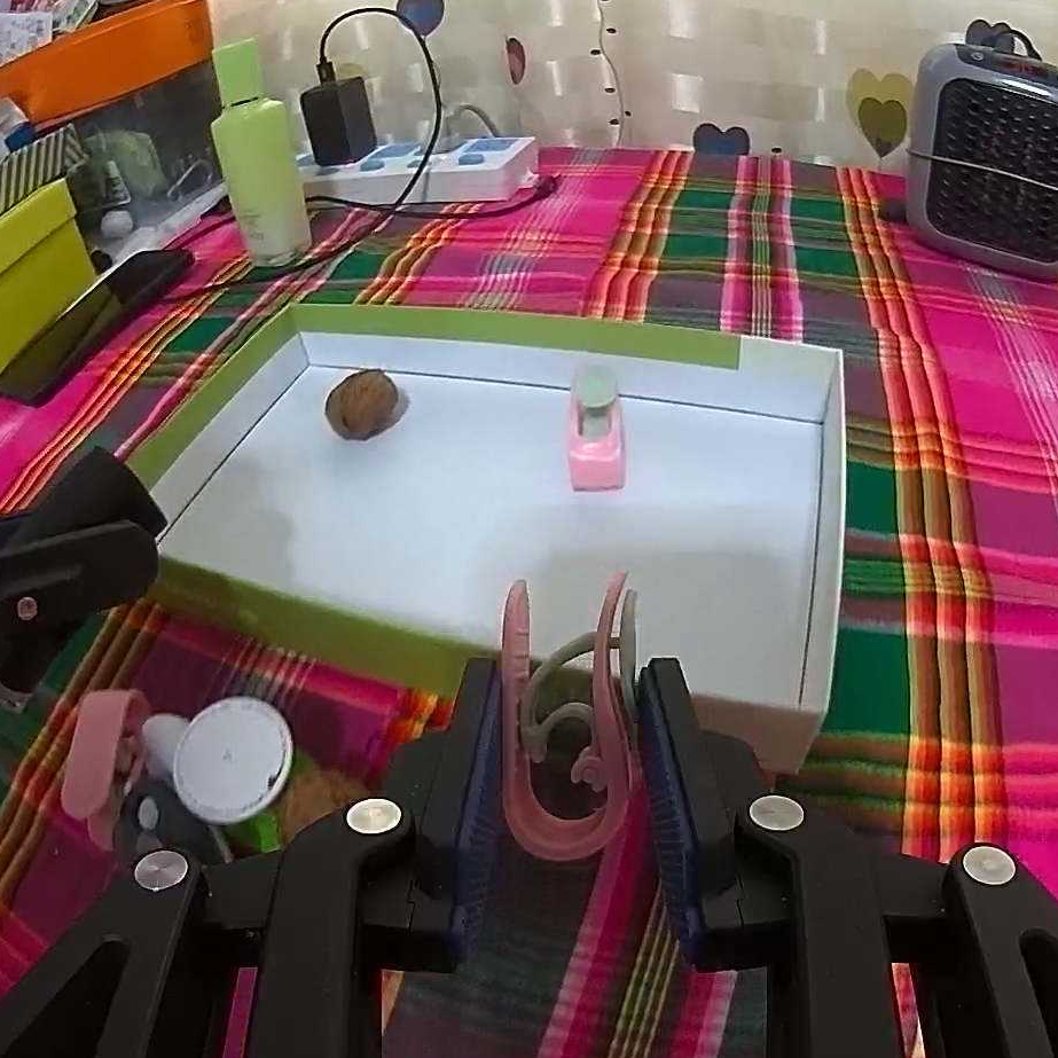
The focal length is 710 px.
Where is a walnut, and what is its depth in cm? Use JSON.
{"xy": [362, 404], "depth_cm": 26.7}
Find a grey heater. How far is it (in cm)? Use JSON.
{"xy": [1005, 155], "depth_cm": 30.2}
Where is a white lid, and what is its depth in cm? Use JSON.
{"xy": [235, 750], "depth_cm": 15.4}
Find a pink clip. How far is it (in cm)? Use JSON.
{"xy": [108, 725], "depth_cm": 17.0}
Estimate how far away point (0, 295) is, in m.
0.376
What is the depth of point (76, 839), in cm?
16.3
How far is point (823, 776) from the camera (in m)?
0.168
